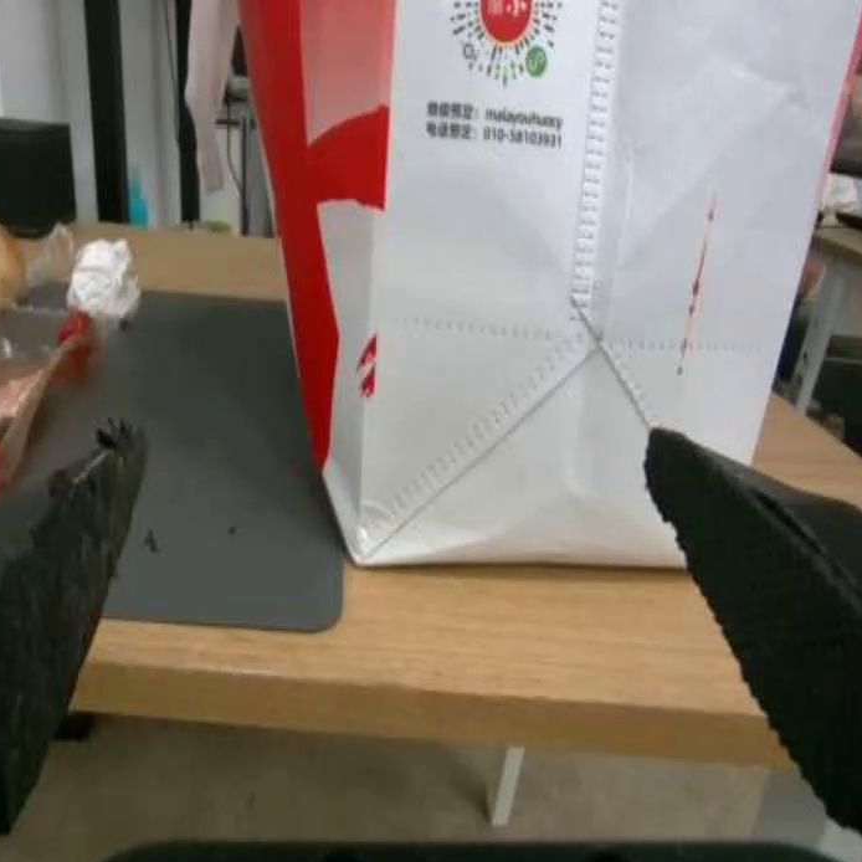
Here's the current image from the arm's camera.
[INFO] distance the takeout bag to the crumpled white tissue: 406 mm
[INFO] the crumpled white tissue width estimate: 61 mm
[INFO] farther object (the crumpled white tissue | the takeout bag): the crumpled white tissue
